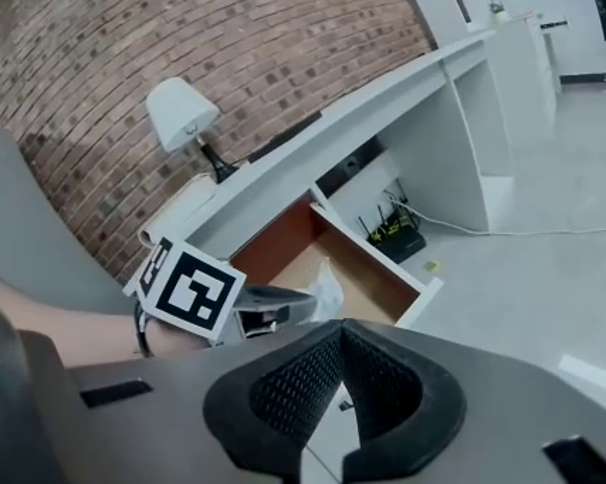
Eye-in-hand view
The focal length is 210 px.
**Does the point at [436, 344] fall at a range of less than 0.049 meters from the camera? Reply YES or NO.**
NO.

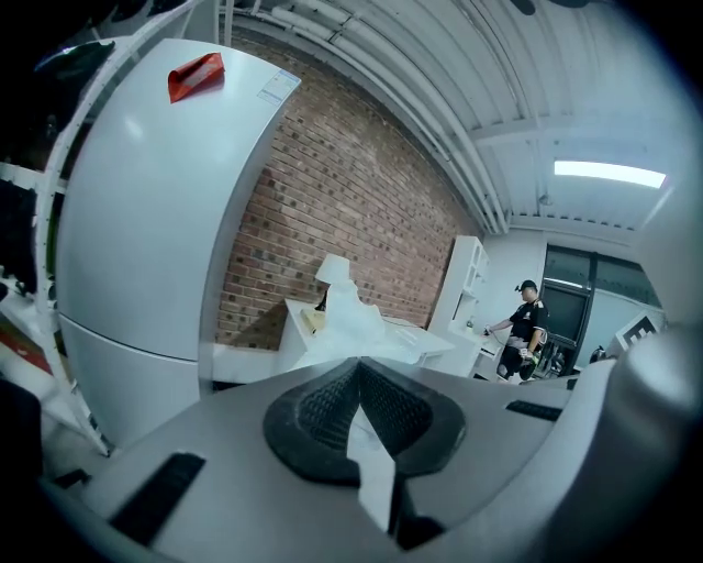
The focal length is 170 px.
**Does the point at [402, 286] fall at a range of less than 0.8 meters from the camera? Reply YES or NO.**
NO.

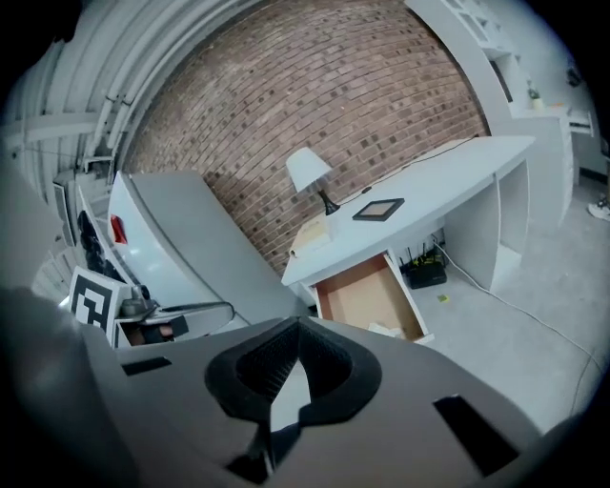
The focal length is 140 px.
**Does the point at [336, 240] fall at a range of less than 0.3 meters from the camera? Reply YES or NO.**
NO.

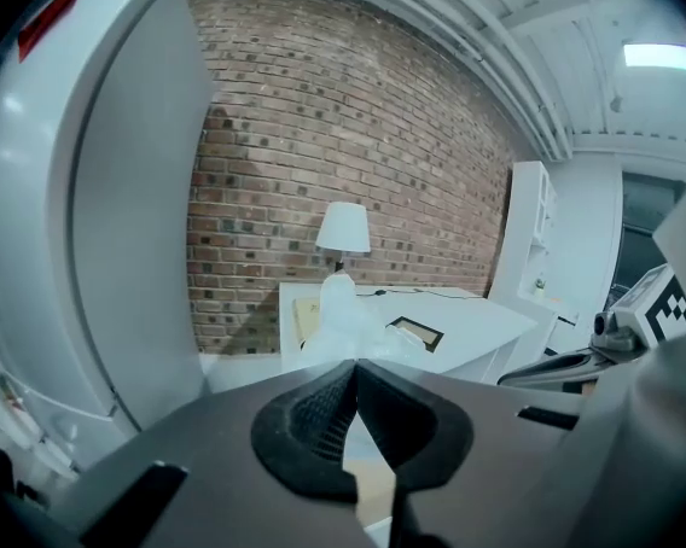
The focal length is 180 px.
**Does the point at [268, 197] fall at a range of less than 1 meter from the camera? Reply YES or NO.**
YES.

